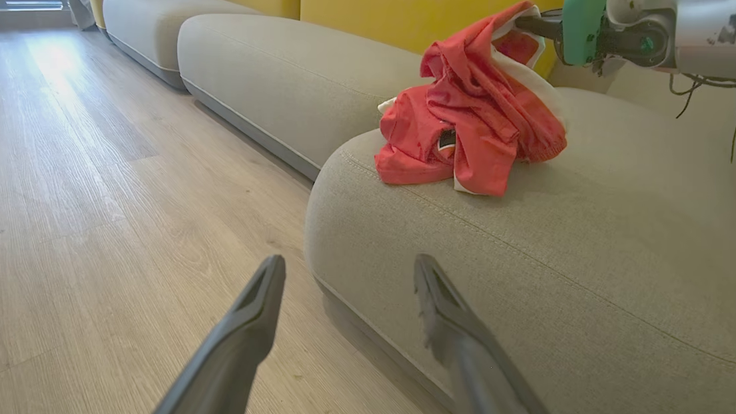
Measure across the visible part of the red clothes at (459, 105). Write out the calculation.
Real span ~ 17.2 cm
Edges: (444, 40), (481, 194)
Apparent span = sqrt((481 - 444)**2 + (194 - 40)**2) = 158 px
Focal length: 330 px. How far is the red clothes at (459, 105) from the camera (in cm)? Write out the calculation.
Depth = focal length * real span / apparent span = 330 * 17.2 / 158 = 35.9 cm
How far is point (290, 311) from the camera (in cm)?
63.9
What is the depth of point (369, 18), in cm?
131.7
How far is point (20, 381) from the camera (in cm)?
46.7
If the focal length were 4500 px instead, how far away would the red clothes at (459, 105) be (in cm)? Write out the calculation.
Depth = focal length * real span / apparent span = 4500 * 17.2 / 158 = 489.9 cm
